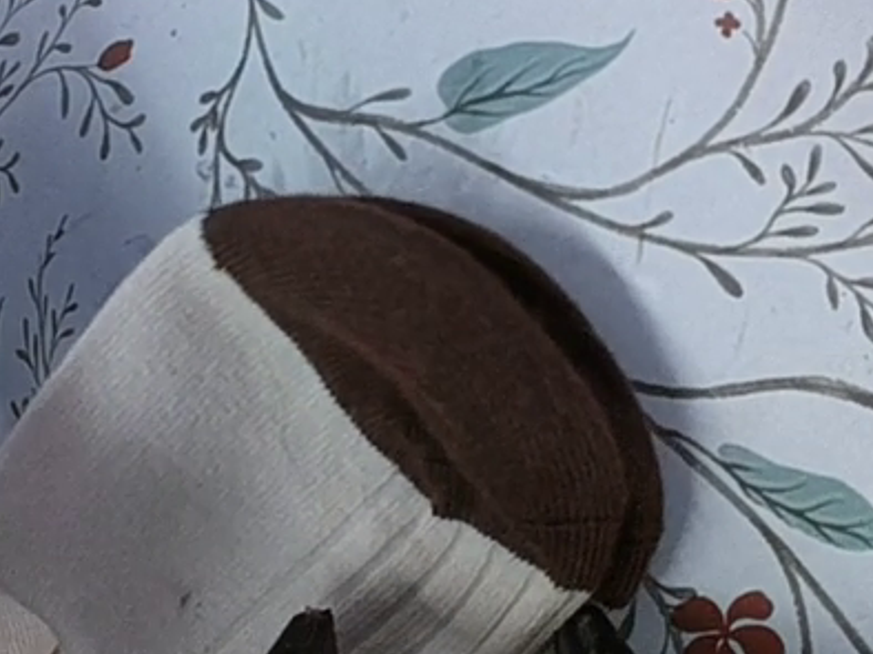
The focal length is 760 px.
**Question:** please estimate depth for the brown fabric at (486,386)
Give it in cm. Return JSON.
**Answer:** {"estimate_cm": 9.5}

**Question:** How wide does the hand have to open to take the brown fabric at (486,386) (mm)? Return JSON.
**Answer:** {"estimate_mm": 32}

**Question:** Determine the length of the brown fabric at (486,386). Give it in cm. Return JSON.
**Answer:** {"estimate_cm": 7.0}

